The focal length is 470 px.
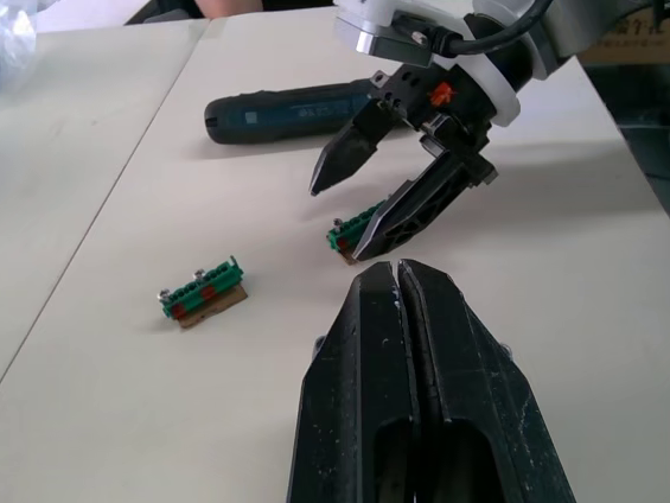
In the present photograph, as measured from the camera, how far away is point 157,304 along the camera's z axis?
0.956 ft

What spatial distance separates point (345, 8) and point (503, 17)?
0.086m

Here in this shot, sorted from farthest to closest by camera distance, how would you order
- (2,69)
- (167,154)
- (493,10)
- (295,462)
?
(2,69), (167,154), (493,10), (295,462)

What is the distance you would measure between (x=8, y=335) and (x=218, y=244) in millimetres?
137

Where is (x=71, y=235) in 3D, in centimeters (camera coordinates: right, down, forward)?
(-19.3, -1.2, 34.5)

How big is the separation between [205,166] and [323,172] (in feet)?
0.403

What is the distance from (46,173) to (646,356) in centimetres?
45.5

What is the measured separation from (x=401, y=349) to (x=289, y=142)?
33.6cm

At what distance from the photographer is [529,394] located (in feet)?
0.206

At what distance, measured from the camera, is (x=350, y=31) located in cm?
21.8

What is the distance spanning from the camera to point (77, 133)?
0.440 metres

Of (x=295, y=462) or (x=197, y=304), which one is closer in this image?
(x=295, y=462)

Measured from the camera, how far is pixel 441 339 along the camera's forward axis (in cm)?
6.8

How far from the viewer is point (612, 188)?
30.7 cm

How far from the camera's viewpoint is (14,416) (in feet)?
0.835

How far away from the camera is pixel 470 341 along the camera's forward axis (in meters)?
0.068

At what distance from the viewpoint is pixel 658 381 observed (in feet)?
0.717

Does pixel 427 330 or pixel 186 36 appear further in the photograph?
pixel 186 36

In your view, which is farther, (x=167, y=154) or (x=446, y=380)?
(x=167, y=154)

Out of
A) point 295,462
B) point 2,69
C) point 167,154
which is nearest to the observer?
point 295,462

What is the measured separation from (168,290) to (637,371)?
0.266 meters

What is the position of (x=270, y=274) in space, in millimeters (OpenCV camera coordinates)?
(-40, 14, 293)

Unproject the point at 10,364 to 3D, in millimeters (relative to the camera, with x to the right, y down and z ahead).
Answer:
(-191, 67, 278)
